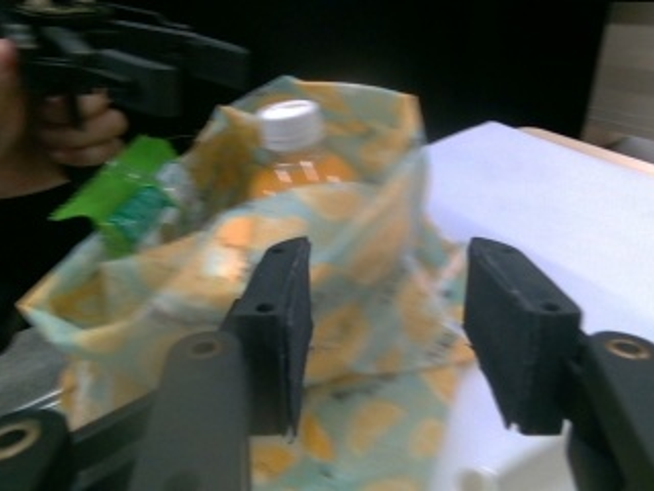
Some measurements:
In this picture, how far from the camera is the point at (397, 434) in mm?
It's about 221 mm away.

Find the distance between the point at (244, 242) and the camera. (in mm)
192 mm.

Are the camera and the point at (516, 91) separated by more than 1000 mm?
Yes.

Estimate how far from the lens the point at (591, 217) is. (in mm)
382 mm from the camera.

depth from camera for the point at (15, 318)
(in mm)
343 mm.

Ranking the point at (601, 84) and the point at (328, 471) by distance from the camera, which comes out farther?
It would be the point at (601, 84).

